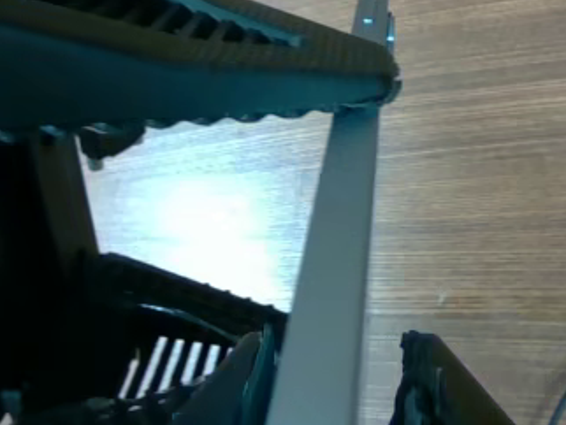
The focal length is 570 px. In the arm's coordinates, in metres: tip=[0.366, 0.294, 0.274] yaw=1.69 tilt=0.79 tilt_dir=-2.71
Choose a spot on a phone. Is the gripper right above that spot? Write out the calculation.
Phone: pixel (347, 188)
Where the gripper would land: (341, 360)
Gap right in the picture ≈ 0.005 m
Gap up in the picture ≈ 0.026 m
Picture right, in the arm's axes = (cos(yaw), sin(yaw)) = (cos(1.69), sin(1.69)) = (-0.119, 0.993)
Picture up, in the arm's axes = (-sin(yaw), cos(yaw)) = (-0.993, -0.119)
Move = gap right * picture right + gap up * picture up = 0.005 * (-0.119, 0.993) + 0.026 * (-0.993, -0.119) = (-0.026, 0.002) m
Goal = tip + move = (0.366, 0.294) + (-0.026, 0.002) = (0.340, 0.296) m
Distance to move = sqrt((-0.026)^2 + 0.002^2) = 0.026 m
Lined up (within 0.02 m)? 0.026 >= 0.02, so no
